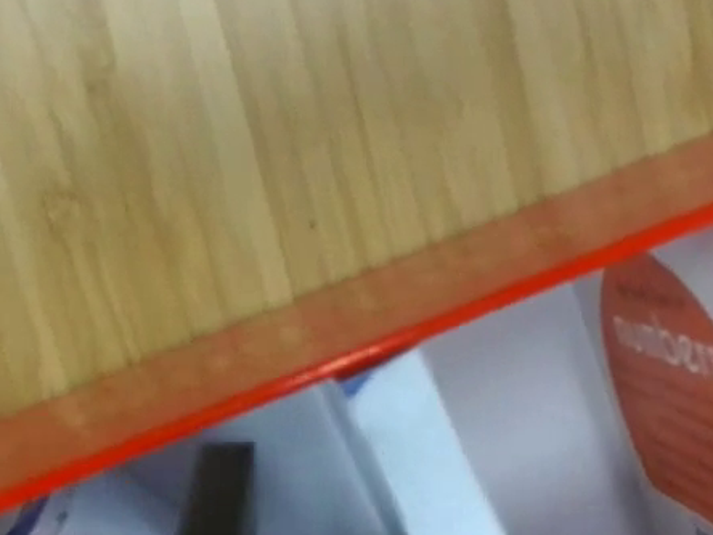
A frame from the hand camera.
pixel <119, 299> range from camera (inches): 9.6
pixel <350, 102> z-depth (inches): 9.8
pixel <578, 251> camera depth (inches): 6.7
